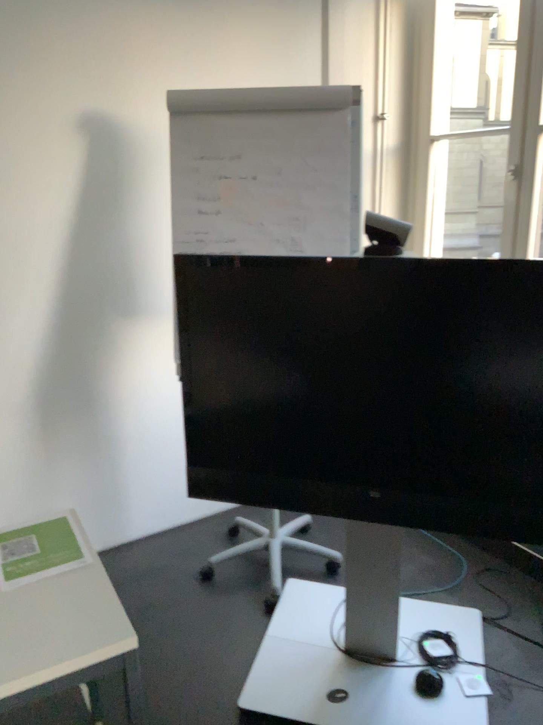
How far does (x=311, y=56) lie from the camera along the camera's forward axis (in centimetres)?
279

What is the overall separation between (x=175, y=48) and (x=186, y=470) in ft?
5.55

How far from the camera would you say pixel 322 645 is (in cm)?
213

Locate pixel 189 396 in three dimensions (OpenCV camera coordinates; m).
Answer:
(-0.27, 0.14, 2.02)

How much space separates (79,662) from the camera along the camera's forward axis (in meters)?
1.18

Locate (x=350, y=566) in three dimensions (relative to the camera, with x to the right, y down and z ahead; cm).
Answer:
(27, 71, 204)

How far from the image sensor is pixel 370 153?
3.05 m

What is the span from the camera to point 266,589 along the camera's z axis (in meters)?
2.48

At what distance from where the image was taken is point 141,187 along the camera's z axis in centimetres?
254

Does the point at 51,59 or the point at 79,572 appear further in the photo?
the point at 51,59

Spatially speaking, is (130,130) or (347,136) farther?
(130,130)

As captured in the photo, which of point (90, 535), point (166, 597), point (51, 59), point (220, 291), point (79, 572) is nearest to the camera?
point (79, 572)

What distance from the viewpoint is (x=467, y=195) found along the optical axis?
350cm

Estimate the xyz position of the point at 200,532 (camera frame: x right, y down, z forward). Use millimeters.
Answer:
(-330, 843, 2881)

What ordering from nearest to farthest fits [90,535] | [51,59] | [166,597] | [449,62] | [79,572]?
[79,572]
[51,59]
[166,597]
[90,535]
[449,62]

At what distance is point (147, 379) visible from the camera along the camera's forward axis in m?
2.76

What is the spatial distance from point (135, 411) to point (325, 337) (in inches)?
48.9

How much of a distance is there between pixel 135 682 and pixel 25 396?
143cm

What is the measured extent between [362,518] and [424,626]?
61 centimetres

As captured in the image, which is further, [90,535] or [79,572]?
[90,535]

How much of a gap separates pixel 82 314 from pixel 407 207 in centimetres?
176

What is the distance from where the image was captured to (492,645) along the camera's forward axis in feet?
7.07

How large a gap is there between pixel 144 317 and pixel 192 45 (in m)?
1.15
